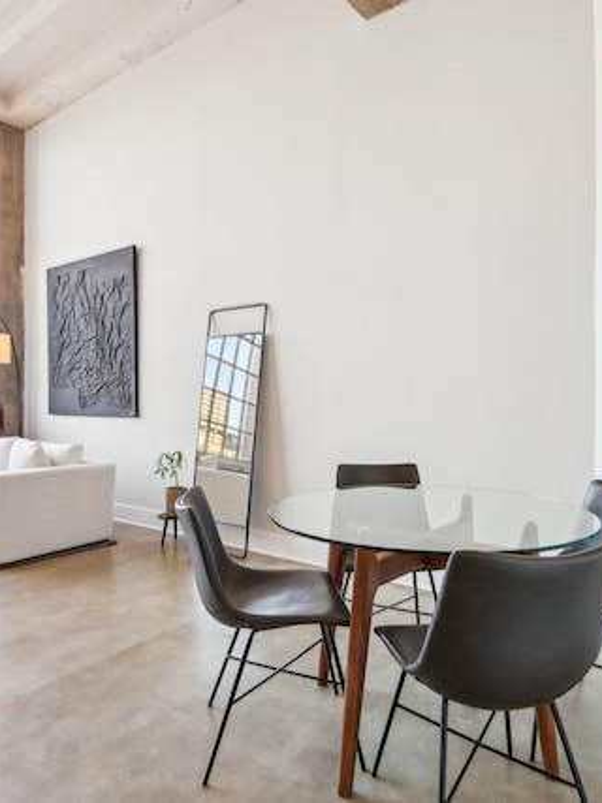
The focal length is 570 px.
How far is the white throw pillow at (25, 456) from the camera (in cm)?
441.0
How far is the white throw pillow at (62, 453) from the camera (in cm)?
452.7
